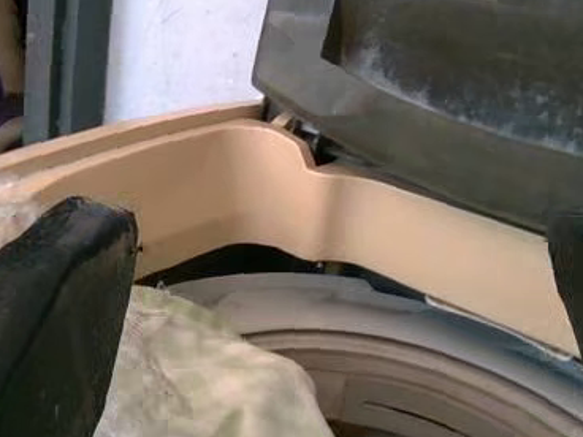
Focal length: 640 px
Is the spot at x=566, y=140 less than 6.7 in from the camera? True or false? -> false
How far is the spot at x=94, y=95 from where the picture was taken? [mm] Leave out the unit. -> 745
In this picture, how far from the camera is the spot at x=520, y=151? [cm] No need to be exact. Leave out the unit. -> 39
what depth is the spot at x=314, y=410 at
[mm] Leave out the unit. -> 275
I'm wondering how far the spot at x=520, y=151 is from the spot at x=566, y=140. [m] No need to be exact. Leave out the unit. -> 0.03
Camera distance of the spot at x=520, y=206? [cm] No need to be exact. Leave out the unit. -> 40
